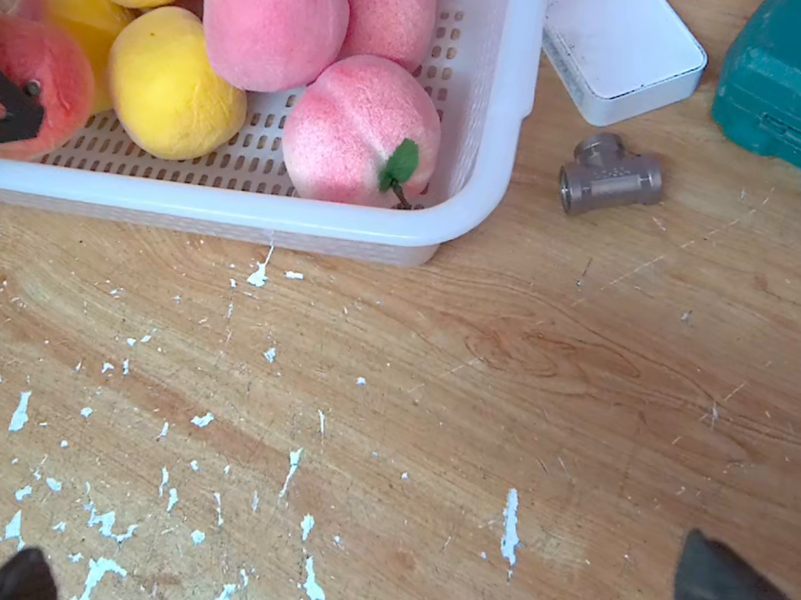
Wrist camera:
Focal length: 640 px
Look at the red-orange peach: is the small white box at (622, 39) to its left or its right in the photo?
Right.
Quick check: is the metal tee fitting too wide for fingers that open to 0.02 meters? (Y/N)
Y.
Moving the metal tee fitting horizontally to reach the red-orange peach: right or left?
Left.
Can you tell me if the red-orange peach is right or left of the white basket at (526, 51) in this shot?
Left.
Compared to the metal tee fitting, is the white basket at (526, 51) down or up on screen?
Up.
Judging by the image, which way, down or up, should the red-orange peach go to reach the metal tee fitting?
Down.
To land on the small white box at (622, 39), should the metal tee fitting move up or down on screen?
Up.
